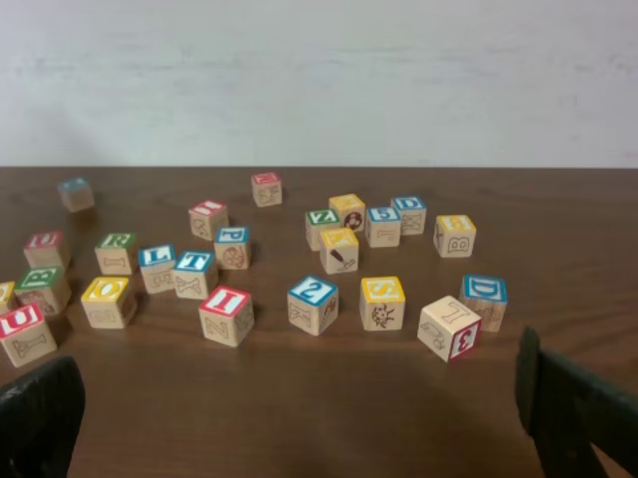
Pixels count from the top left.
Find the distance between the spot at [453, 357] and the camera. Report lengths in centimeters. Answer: 31.4cm
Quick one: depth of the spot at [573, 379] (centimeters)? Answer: 8.1cm
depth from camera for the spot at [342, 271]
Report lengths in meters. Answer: 0.402m
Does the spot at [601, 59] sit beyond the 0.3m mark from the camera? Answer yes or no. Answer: yes
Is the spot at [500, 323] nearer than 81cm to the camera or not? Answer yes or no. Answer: yes
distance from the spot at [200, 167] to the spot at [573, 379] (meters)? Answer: 0.600m
